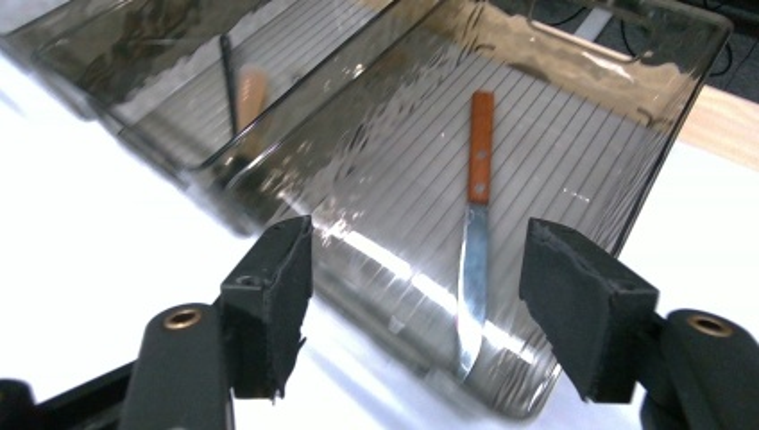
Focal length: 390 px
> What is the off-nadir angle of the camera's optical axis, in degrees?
29
